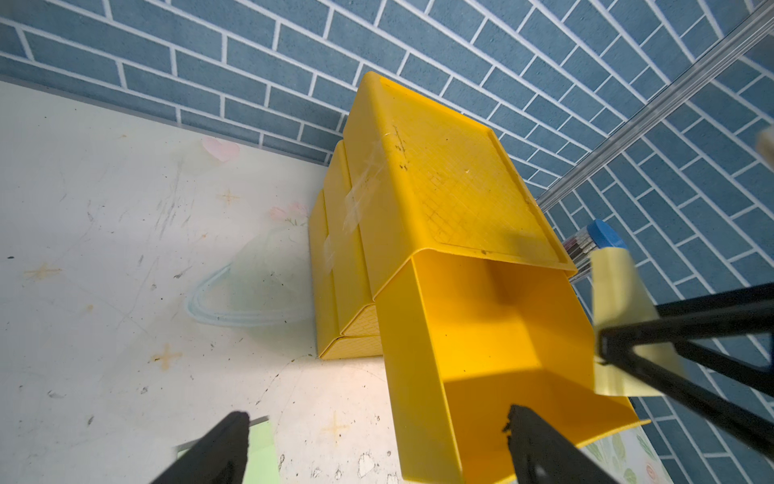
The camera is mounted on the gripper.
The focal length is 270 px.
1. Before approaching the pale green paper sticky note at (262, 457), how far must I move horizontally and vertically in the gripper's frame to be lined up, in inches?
left: 4.4in, then down: 7.4in
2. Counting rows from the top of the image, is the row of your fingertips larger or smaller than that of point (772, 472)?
smaller
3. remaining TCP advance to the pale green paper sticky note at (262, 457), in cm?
9.0cm
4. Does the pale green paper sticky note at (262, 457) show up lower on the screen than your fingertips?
yes
